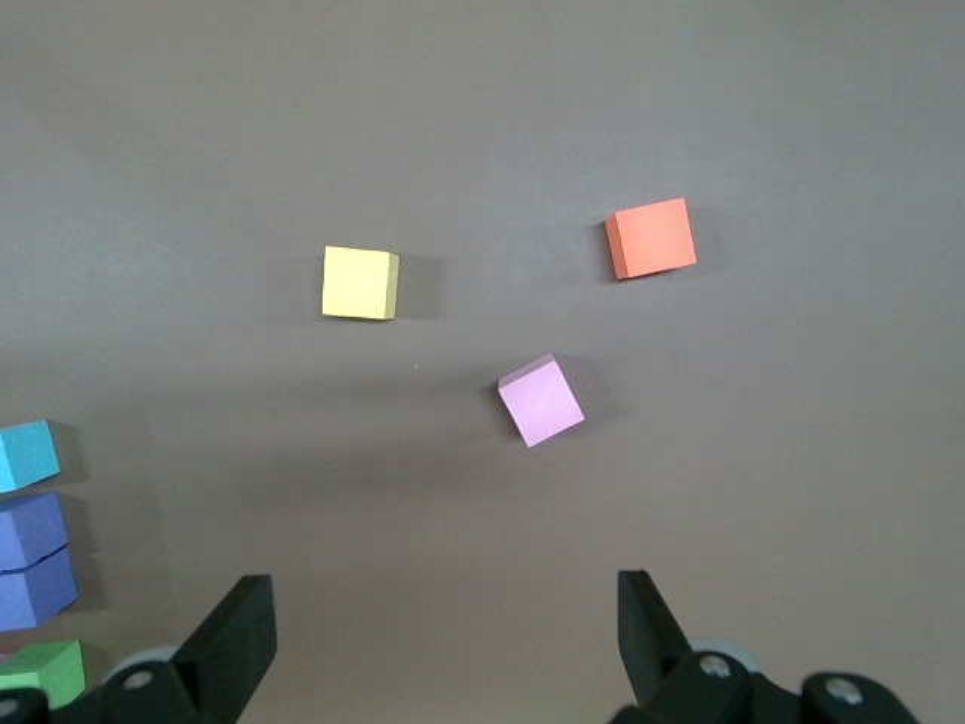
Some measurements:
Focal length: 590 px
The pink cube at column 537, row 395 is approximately 0.057 meters in width.
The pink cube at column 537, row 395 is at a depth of 0.537 meters.
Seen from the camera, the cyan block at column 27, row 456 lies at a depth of 0.594 meters.
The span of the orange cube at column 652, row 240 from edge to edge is 0.069 meters.
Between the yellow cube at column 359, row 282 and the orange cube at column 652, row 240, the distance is 0.264 meters.
